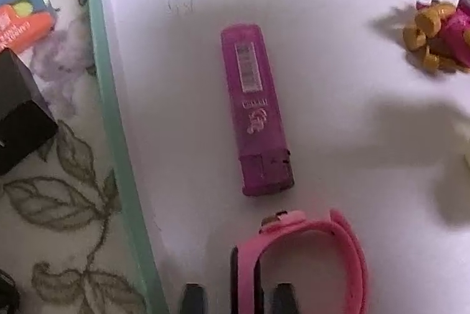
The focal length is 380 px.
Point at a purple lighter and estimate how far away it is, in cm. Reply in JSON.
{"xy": [257, 110], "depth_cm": 15.3}
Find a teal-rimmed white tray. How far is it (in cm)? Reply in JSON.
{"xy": [112, 82], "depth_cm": 15.1}
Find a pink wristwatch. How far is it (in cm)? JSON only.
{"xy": [299, 266], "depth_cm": 14.6}
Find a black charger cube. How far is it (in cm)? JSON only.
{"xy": [5, 121], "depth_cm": 14.8}
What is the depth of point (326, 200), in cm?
15.2
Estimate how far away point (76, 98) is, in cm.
17.9
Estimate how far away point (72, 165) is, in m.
0.170
